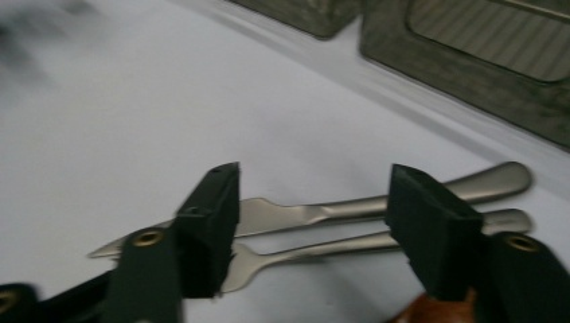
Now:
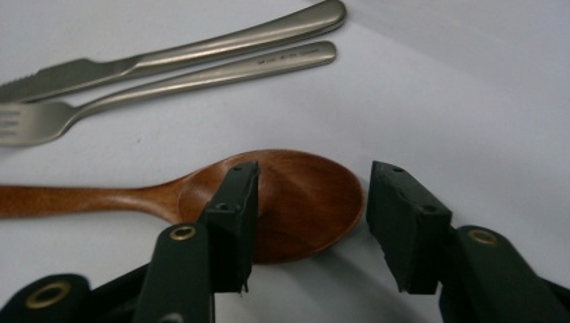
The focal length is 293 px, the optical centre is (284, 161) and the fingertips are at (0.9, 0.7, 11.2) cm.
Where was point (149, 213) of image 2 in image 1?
out of view
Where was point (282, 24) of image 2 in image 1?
[469, 189]
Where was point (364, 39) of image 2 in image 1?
[556, 208]
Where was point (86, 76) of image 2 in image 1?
[269, 218]
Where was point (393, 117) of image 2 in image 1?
out of view
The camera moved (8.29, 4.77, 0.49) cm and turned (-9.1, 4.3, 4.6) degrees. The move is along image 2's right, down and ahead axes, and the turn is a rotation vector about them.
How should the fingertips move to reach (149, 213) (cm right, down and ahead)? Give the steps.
In image 1: out of view, so can't triangulate
Depth ~ 11.7 cm
Right of the camera = (x - centre x) * depth / focal length = (149 - 284) * 11.7 / 293 = -5.4 cm
Down from the camera = (y - centre y) * depth / focal length = (213 - 161) * 11.7 / 293 = 2.1 cm
From the fingertips = (right, down, depth) - fingertips = (-5.4, 2.1, 11.7) - (0.9, 0.7, 11.2) = (-6.3, 1.4, 0.5) cm
Is that point where the fingertips would close? no
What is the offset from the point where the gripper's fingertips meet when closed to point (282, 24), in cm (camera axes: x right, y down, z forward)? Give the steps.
In image 1: (469, 189)
Lens distortion: small
Without the rotation = (469, 189) rotated by (9.1, -4.3, -4.6) degrees = (440, 129)
Disparity in x = 440 - 282 = 158 px
Pixels from centre = 440 - 284 = 156 px
Depth = (focal length * move right - pixels from centre * move ahead) / disparity = (293 * 8.29 - 156 * 0.49) / 158 = (2428.97 - 76.44) / 158 = 2352.53 / 158 = 14.9 cm
Right of the camera = (x - centre x) * depth / focal length = (282 - 284) * 14.9 / 293 = -0.1 cm
Down from the camera = (y - centre y) * depth / focal length = (24 - 161) * 14.9 / 293 = -7.0 cm
From the fingertips = (right, down, depth) - fingertips = (-0.1, -7.0, 14.9) - (0.9, 0.7, 11.2) = (-1.0, -7.7, 3.7) cm
Is that point where the fingertips would close? no
